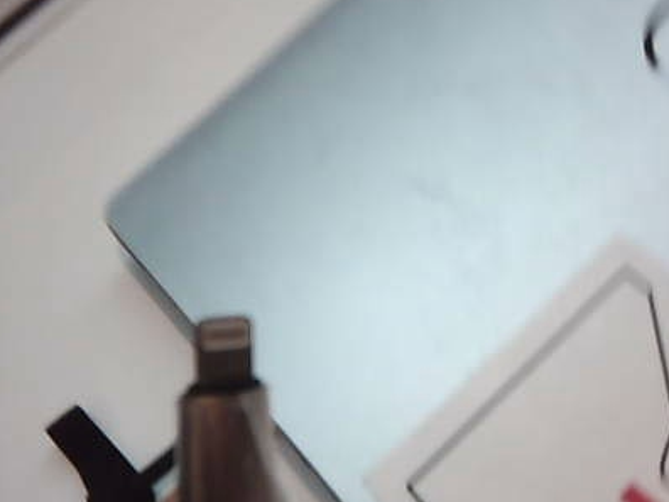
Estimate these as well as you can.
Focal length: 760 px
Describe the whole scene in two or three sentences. A blurry view shows a large, smooth silver-blue object, probably a laptop, on a white surface. A metallic piece with a narrow tip, like a cable connector, stands out at the bottom, with a black item to its left. At the lower right is a pale, flat item with a dark outline.
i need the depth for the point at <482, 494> The point at <482, 494> sits about 180 mm away.
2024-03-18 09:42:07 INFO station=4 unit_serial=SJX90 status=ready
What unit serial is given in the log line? SJX90
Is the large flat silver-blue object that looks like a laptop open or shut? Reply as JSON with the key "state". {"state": "shut"}
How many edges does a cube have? 12 edges
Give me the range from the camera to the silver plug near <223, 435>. I'd say 74 mm.
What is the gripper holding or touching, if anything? Can't tell; no gripper is clearly visible
